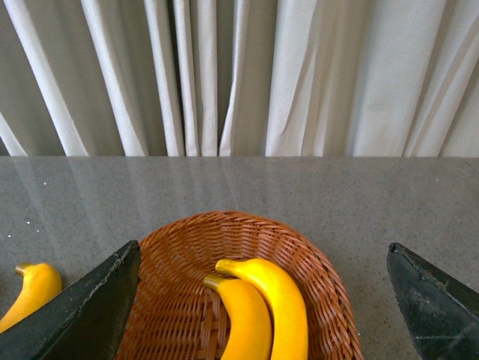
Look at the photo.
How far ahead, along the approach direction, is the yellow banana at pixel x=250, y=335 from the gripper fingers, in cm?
8.2

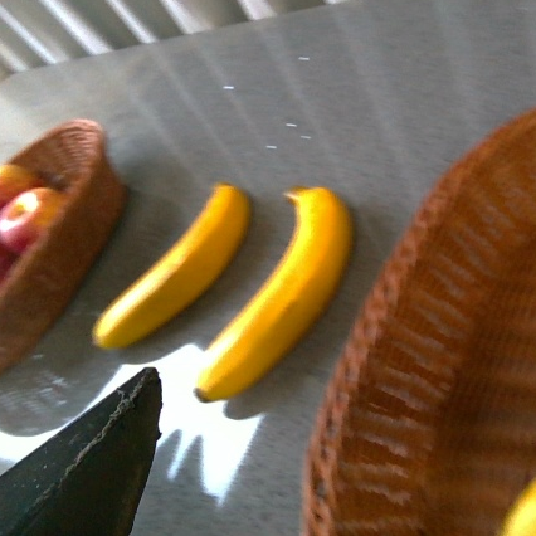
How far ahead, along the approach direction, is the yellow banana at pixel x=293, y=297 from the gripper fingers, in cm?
20.6

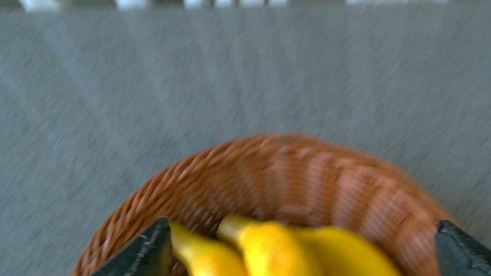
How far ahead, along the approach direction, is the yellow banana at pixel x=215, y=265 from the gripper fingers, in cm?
9.1

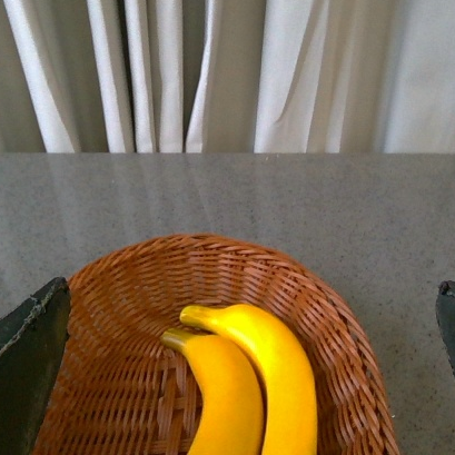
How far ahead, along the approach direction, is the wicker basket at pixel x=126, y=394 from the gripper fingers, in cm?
12.7

